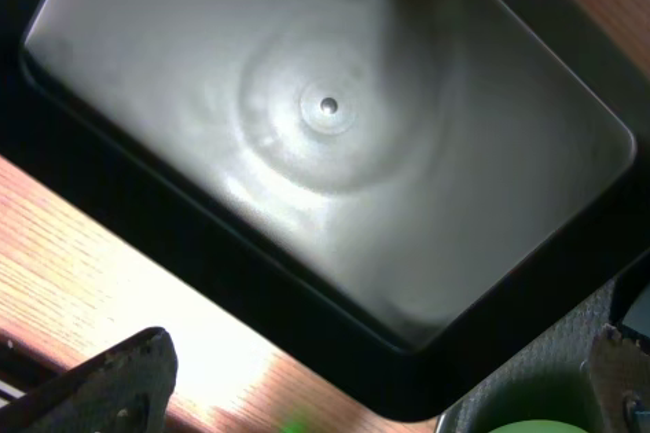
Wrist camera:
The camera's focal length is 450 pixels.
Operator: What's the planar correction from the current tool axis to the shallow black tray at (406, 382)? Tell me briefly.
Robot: It's 1.2 centimeters to the right and 12.3 centimeters down.
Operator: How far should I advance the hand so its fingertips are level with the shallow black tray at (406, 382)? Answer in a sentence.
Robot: The remaining forward travel before the fingers are even with the shallow black tray at (406, 382) is 9.8 centimeters.
